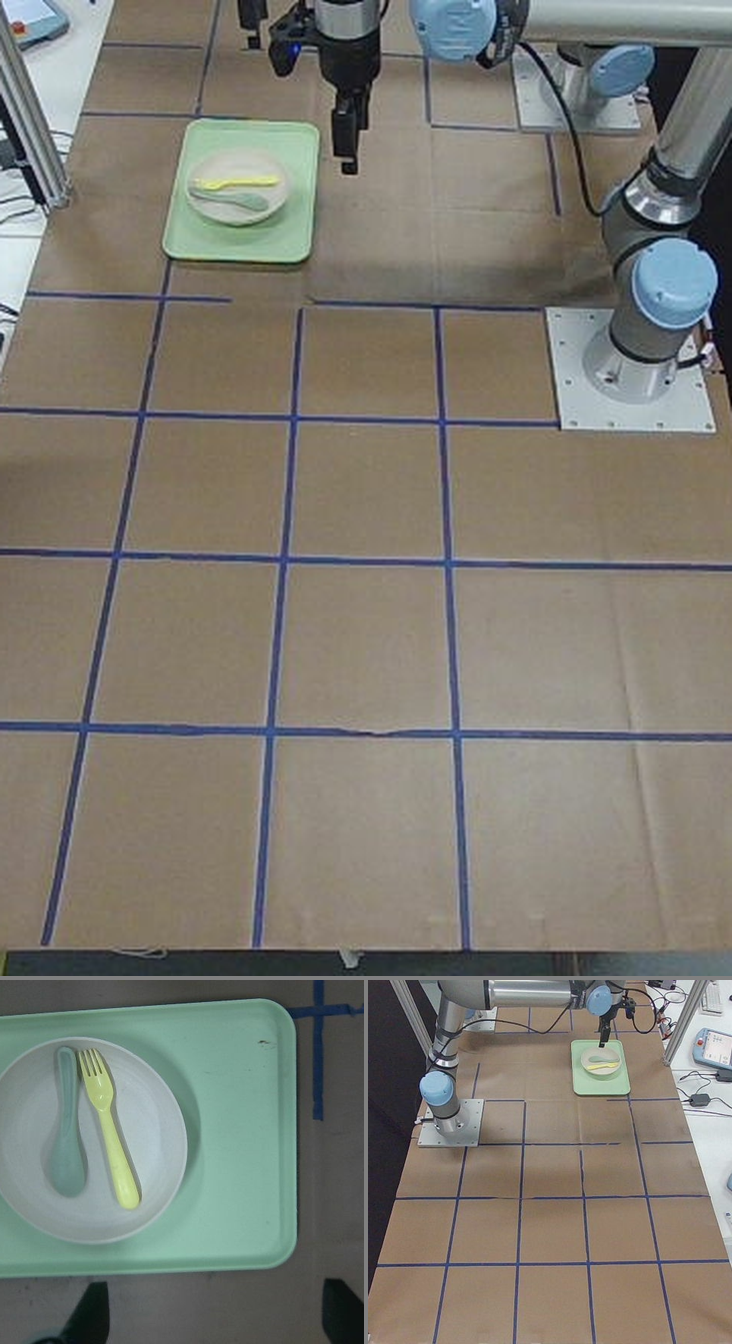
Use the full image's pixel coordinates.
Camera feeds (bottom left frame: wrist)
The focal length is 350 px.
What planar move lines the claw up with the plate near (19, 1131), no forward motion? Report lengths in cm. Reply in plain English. In the wrist camera view, aligning the jaws with the plate near (19, 1131) takes a move of 18.2 cm left and 6.9 cm up.
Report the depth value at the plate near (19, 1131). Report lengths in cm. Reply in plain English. The camera depth at the plate near (19, 1131) is 35.3 cm.
